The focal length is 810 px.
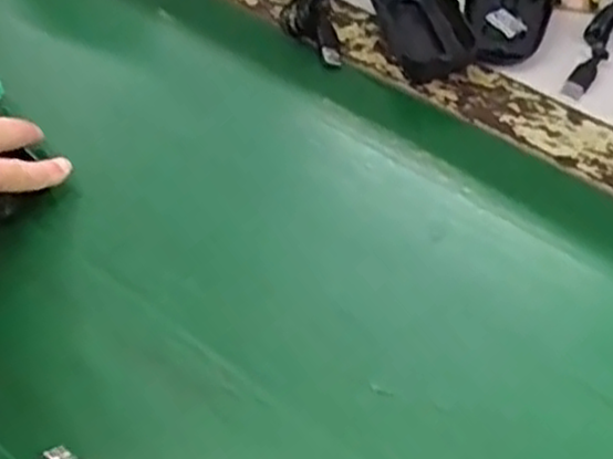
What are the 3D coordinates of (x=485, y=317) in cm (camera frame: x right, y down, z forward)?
(9.5, 4.7, 42.2)

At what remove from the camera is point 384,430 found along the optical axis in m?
0.40

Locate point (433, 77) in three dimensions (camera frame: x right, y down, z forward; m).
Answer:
(0.085, -0.100, 0.547)

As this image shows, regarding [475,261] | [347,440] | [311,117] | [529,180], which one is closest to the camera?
[347,440]

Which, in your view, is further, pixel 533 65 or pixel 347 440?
pixel 533 65

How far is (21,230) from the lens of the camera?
50.3 centimetres

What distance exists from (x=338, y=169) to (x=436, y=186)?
0.06 meters

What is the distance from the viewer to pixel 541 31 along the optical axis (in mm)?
574

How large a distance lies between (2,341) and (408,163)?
276mm

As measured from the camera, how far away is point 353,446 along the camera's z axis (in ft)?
1.33

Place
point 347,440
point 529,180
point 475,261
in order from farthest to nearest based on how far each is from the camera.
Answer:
1. point 529,180
2. point 475,261
3. point 347,440

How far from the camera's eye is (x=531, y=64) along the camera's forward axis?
55.9 centimetres

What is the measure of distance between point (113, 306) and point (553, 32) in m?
0.35

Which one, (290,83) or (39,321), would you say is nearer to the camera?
(39,321)

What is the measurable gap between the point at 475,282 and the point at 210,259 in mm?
173

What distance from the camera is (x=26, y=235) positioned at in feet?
1.65

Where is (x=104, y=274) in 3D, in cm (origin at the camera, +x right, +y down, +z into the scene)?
(-12.7, 2.9, 51.9)

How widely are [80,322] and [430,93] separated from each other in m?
0.27

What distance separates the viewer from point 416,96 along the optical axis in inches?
21.80

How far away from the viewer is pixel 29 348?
0.52m

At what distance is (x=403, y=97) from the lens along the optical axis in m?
0.56

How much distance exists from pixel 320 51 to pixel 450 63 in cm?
9.2

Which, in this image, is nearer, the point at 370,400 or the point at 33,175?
the point at 370,400
